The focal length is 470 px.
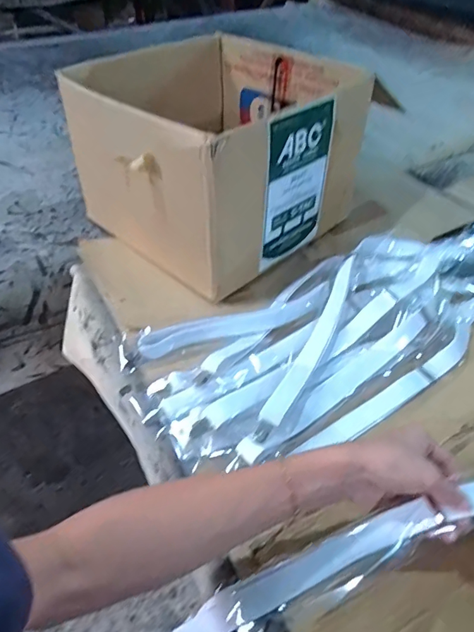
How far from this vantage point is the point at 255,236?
672 mm

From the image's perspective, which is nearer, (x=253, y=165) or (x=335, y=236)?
(x=253, y=165)

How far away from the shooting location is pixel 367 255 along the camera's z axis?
710mm

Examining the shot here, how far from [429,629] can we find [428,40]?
5.830 ft

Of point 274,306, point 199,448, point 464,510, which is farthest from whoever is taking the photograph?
point 274,306

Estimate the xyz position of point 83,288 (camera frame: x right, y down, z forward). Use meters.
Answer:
(-0.235, -0.042, 0.716)

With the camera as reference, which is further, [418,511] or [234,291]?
[234,291]

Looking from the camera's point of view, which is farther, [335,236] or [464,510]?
[335,236]

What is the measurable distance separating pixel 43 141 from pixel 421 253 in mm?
864

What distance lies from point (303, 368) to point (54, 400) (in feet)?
3.758

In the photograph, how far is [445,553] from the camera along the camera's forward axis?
1.476 ft

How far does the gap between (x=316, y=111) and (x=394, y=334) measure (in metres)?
0.315

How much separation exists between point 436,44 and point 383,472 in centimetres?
168.2

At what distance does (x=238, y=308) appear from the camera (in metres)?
0.672

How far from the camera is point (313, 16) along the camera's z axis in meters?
2.004

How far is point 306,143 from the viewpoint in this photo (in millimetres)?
635

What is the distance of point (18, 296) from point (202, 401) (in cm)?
37.7

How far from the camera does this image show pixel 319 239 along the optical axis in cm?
80.3

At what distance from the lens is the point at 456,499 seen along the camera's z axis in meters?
0.414

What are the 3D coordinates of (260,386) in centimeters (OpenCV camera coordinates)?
(2.9, 8.6, 57.0)

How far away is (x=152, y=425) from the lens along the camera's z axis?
0.545 metres

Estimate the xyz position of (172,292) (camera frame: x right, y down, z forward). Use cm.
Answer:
(-10.7, -3.9, 78.0)

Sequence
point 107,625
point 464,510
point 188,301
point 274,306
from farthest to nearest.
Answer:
point 107,625
point 188,301
point 274,306
point 464,510
